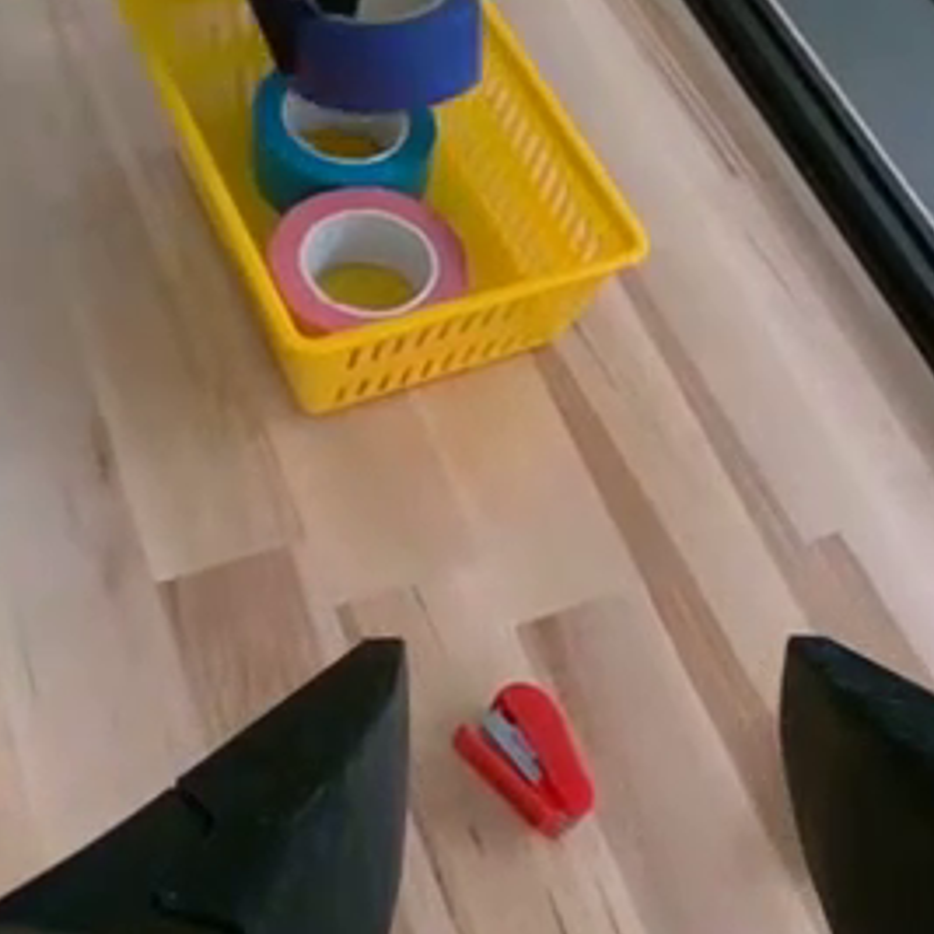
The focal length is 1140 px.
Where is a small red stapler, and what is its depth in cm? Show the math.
Pixel: (519, 746)
Opposite edges: (491, 712), (590, 811)
Size in the image = sqrt((590 - 491)^2 + (811 - 712)^2) = 140 px
True size ≈ 3.6 cm
Depth = focal length * true size / size in the image = 1140 * 3.6 / 140 = 29.3 cm
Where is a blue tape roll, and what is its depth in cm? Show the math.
Pixel: (386, 61)
Opposite edges: (299, 34), (480, 34)
Size in the image = 480 - 299 = 181 px
True size ≈ 5.4 cm
Depth = focal length * true size / size in the image = 1140 * 5.4 / 181 = 34.0 cm
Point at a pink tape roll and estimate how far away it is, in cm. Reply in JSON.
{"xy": [355, 225], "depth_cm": 35.5}
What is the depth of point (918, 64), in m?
1.932
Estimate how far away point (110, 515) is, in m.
0.319
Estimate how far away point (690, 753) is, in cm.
31.6
